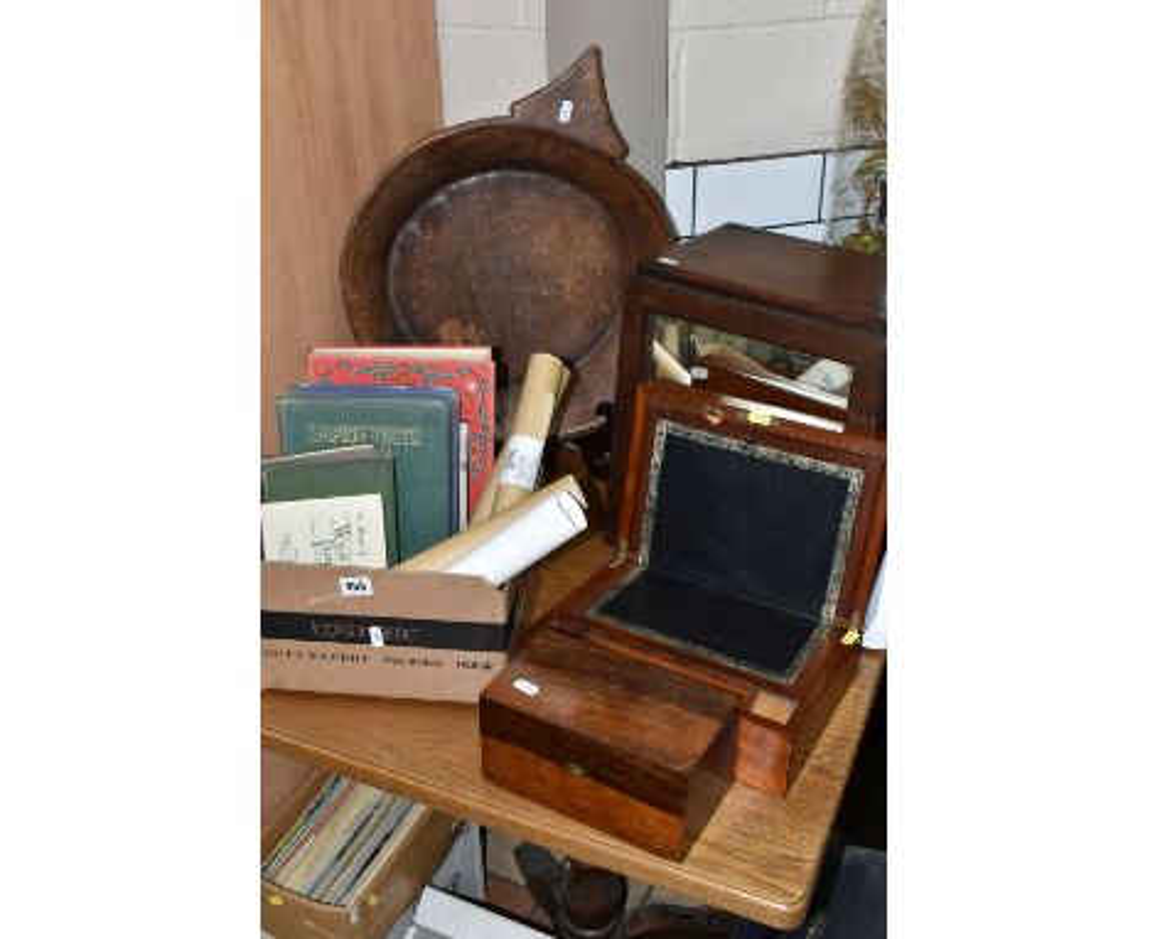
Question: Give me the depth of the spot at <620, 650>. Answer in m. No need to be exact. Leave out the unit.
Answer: 1.9

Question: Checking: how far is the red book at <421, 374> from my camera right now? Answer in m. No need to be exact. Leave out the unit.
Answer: 2.1

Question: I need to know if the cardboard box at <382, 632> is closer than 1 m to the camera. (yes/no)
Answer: no

